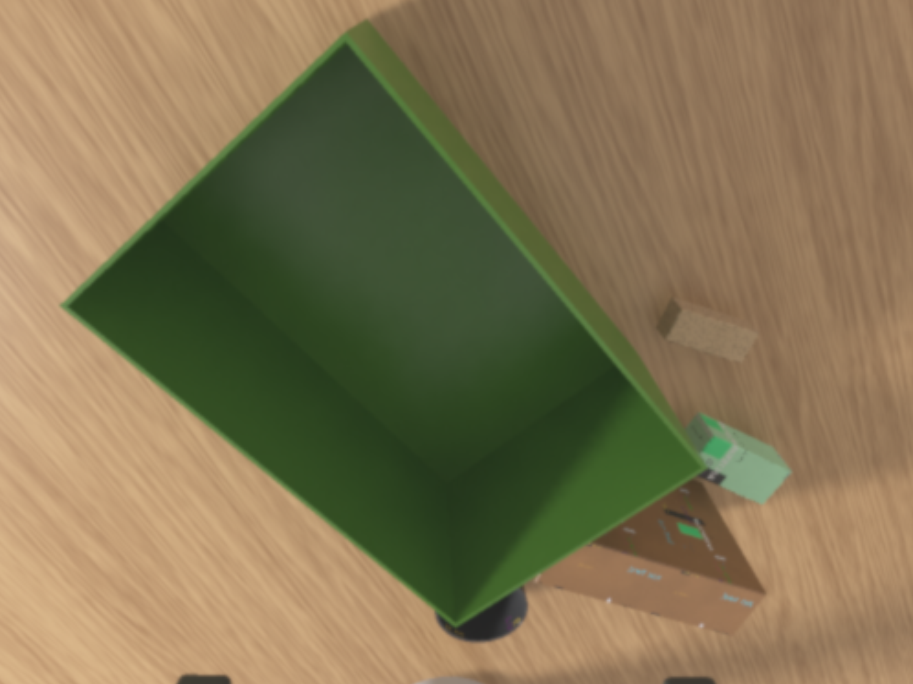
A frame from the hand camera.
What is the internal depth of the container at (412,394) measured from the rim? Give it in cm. 11.4 cm.
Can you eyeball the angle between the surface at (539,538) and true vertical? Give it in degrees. 0°.
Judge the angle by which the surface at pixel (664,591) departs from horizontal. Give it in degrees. 0°.
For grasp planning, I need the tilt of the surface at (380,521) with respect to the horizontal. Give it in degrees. 90°.
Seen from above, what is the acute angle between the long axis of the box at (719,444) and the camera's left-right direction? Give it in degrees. 28°.
